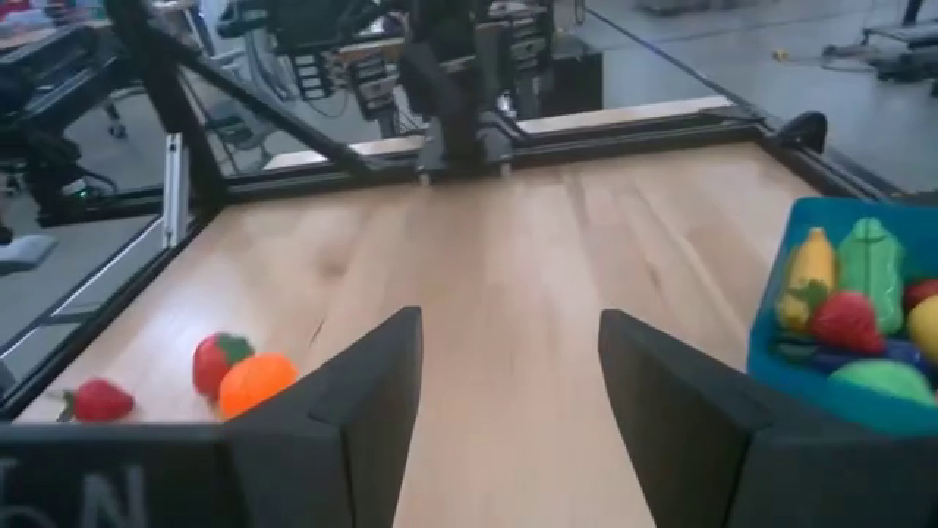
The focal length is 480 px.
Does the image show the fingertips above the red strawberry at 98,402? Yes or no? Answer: yes
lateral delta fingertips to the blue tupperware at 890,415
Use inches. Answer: 7.1 in right
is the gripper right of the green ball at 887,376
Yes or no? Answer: no
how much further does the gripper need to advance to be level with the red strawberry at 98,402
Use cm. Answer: roughly 19.3 cm
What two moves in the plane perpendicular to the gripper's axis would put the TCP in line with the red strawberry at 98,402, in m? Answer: 0.283 m left and 0.163 m down
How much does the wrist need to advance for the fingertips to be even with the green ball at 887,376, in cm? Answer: roughly 10.4 cm
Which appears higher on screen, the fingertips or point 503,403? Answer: the fingertips
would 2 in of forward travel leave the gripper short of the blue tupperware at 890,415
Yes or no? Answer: yes
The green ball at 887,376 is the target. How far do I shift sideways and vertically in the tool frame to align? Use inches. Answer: 7.8 in right and 3.1 in down
